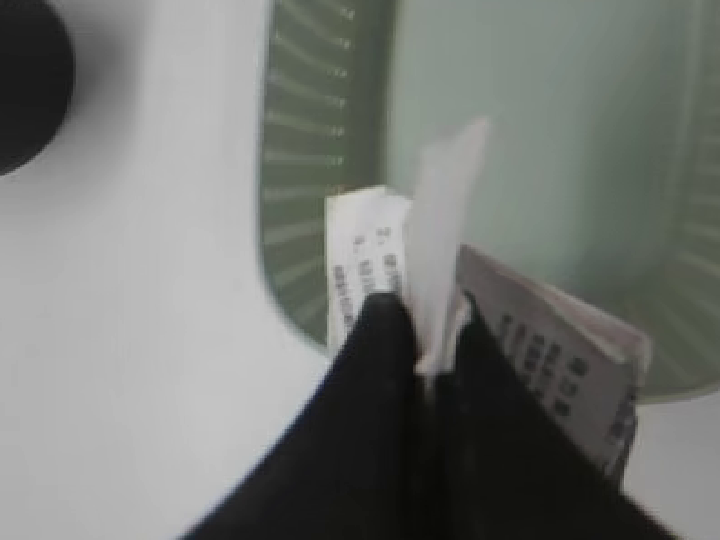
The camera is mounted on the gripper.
How far from the point at (610, 290) is the basket @ (324, 50)? Round it.
Answer: Roughly 5 in.
How far does the point at (439, 408) lie from the point of view of this shot? Round it.
Answer: 4 in or so.
So how far away from us is the basket @ (324, 50) in this picture? Round it.
Answer: That's 11 in.
When you look at this photo, can you tell me which of the two, the point at (239, 351) or the point at (668, 330), is positioned farther away from the camera that took it?
Answer: The point at (239, 351), by depth.
What's the range from the camera to the point at (244, 190)? Round it.
Answer: 12 in, roughly.
